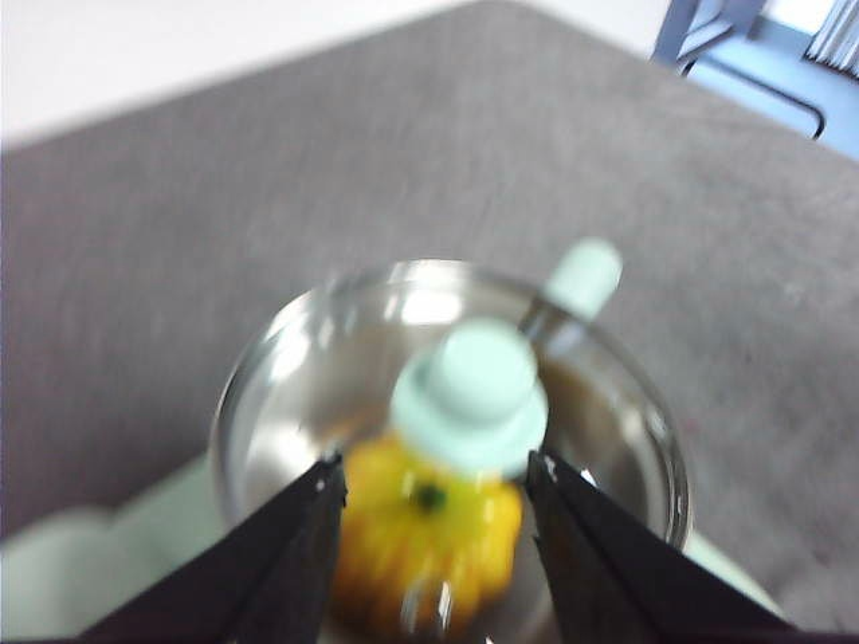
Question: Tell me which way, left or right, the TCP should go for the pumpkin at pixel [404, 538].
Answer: left

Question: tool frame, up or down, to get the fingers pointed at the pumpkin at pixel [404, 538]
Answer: down

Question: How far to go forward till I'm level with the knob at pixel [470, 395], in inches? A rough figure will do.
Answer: 2

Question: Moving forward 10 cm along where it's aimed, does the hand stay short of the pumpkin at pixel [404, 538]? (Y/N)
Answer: N

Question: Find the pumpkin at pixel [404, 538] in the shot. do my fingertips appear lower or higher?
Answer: higher

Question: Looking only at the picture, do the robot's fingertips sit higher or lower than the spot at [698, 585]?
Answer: higher

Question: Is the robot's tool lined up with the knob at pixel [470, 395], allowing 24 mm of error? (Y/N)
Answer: Y

